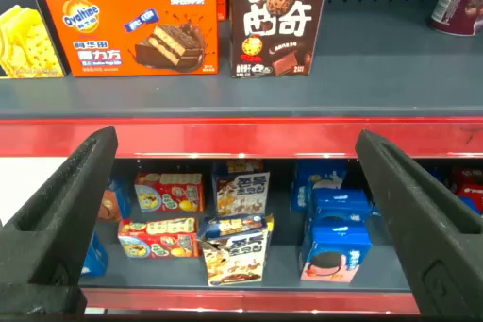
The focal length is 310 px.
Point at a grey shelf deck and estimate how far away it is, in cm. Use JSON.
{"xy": [395, 70], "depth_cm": 36.8}
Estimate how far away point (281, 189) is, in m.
0.721
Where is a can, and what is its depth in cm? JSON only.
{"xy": [469, 0], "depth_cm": 40.3}
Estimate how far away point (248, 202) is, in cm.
61.0
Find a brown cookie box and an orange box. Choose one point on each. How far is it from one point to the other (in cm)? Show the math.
Brown cookie box: pixel (275, 8), depth ≈ 30.4 cm
Orange box: pixel (138, 27), depth ≈ 32.3 cm
Difference across the image ≈ 14.0 cm
Depth difference = 32.3 − 30.4 = 1.9 cm
Straight-line distance = √(difference across the image² + depth difference²) = √(14.0² + 1.9²) = 14.1 cm
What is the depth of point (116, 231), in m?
0.665
